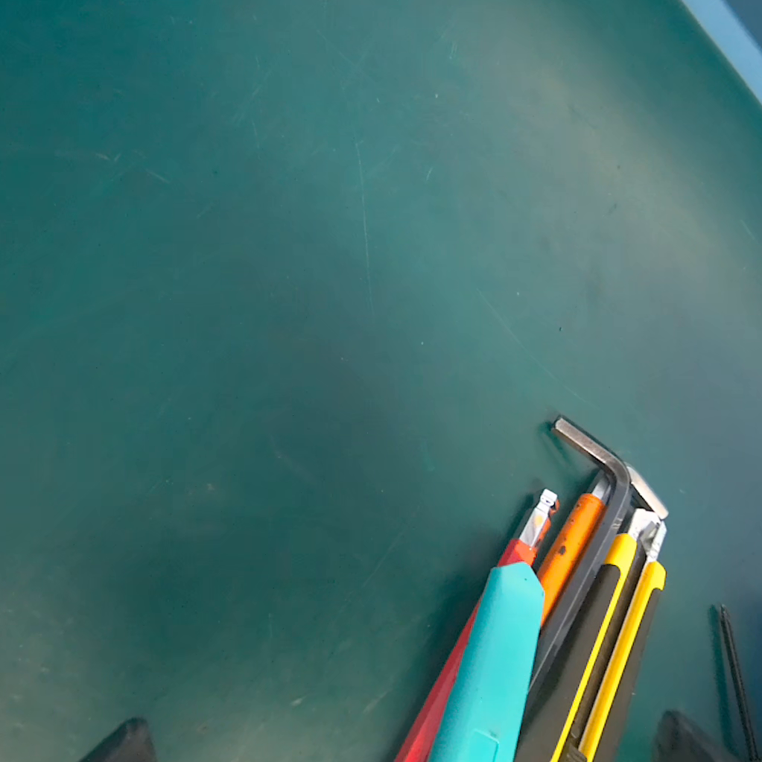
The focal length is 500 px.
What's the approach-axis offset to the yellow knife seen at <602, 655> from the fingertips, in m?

0.074 m.

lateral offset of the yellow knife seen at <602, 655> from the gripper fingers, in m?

0.078 m to the right.

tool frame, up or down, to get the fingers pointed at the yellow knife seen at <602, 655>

Down.

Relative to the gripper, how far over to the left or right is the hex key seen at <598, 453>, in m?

0.089 m to the right.

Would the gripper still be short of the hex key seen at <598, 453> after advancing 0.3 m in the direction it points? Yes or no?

No.

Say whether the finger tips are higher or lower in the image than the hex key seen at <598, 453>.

Lower.

